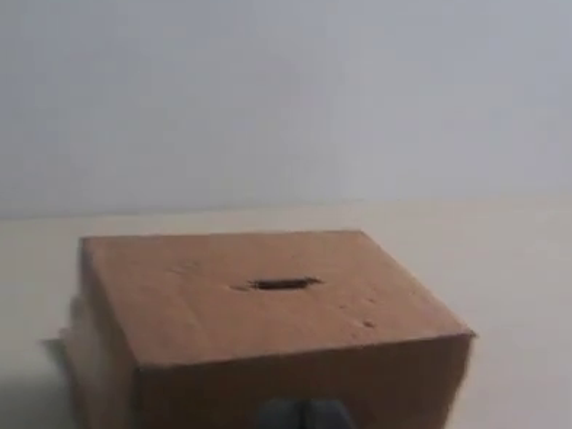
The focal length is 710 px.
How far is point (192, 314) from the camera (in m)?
0.363
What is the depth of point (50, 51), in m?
0.603
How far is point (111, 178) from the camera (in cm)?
68.6
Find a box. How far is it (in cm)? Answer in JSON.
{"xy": [194, 329], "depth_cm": 35.1}
